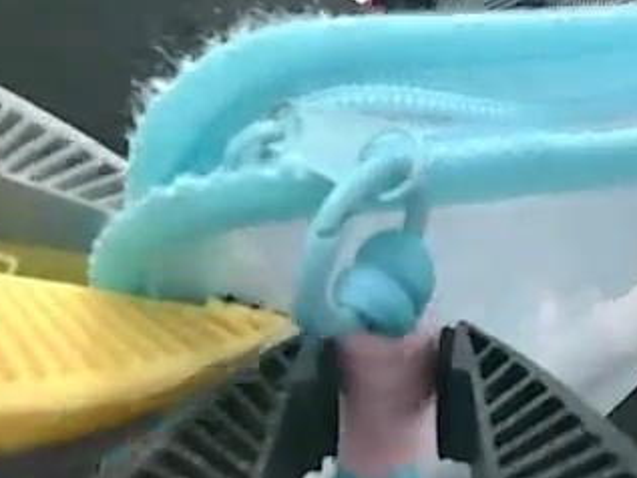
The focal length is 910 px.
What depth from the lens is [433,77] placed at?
13.4cm

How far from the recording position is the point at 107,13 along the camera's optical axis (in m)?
0.560

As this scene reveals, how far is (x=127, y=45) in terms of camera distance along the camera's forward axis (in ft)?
1.739

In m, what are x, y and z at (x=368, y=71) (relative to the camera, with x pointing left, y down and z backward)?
(-0.007, -0.024, -0.131)

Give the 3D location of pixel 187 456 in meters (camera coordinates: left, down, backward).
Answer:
(0.014, 0.023, -0.101)

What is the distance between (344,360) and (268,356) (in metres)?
0.016

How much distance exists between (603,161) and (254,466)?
0.072m

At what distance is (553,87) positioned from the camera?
14.1 centimetres

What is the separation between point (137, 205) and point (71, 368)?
1.00 inches

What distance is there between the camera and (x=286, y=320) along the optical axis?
150mm

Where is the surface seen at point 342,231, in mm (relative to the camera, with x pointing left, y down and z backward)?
(-3, -1, -132)

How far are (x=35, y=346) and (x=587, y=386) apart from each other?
125 millimetres

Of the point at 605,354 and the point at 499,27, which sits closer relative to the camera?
the point at 499,27

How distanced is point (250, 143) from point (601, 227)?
2.74 inches

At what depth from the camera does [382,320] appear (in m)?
0.131

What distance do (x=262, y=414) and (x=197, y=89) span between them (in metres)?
0.044

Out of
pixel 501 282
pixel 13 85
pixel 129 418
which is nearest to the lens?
pixel 129 418

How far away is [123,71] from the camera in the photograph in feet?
1.661

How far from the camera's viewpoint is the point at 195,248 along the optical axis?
136 millimetres

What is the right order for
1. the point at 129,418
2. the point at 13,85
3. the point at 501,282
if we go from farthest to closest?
the point at 13,85 > the point at 501,282 > the point at 129,418

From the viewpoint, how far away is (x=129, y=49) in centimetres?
52.8

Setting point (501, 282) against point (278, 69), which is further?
point (501, 282)

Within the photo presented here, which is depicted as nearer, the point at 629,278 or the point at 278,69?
the point at 278,69
